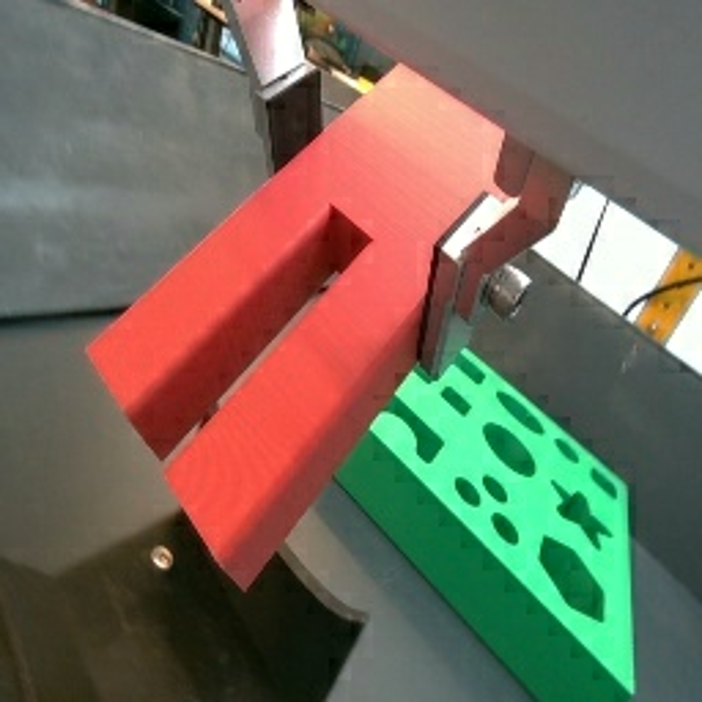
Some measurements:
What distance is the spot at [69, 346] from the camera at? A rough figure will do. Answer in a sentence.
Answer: The spot at [69, 346] has a depth from the camera of 32 cm.
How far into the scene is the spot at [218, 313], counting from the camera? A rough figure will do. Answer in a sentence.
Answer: From the lens, the spot at [218, 313] is about 12 cm away.
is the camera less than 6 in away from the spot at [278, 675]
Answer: No.
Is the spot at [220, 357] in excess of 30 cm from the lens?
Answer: No.
